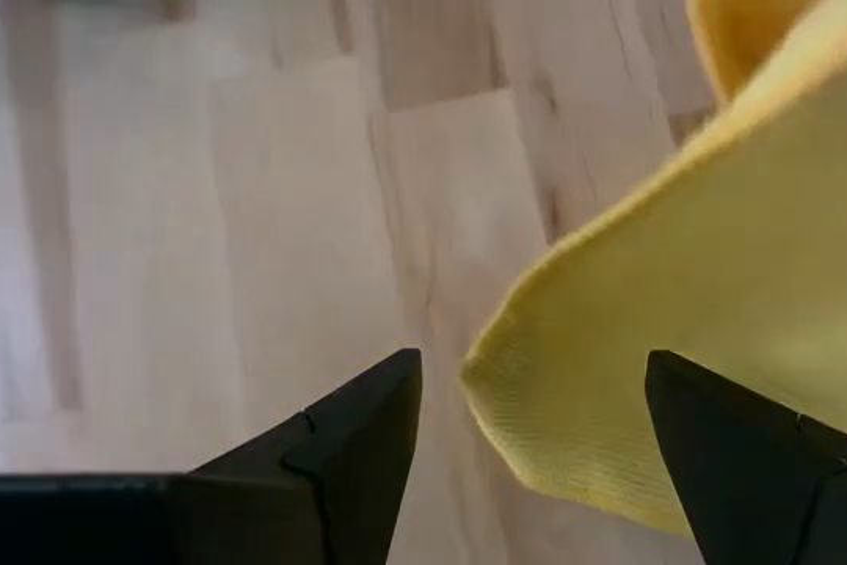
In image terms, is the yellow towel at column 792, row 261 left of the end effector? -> Nope
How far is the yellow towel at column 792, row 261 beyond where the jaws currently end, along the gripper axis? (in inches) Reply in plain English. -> In the gripper's forward direction, the gap from the tips to the yellow towel at column 792, row 261 measures 1.4 inches.
